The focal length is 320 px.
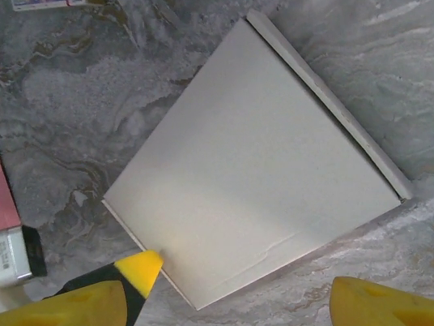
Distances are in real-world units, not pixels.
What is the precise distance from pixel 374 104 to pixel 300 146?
50 millimetres

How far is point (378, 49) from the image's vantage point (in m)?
0.170

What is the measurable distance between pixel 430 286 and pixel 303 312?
9.7cm

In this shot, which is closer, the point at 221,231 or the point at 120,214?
the point at 221,231

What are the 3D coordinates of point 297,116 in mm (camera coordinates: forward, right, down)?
(172, 44, -25)

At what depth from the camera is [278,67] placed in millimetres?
168

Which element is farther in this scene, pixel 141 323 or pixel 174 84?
pixel 141 323

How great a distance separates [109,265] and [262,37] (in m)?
0.180

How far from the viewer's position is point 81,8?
0.859 ft

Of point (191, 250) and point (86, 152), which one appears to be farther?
point (86, 152)

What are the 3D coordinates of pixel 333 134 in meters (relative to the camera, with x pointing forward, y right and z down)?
(0.165, 0.061, -0.015)

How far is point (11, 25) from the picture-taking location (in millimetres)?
310

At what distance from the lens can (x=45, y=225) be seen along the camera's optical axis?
40.9 cm

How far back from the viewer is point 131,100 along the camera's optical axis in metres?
0.268

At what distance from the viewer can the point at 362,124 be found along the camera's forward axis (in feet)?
0.611

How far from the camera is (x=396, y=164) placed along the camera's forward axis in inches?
7.22

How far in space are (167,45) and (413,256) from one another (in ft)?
0.723
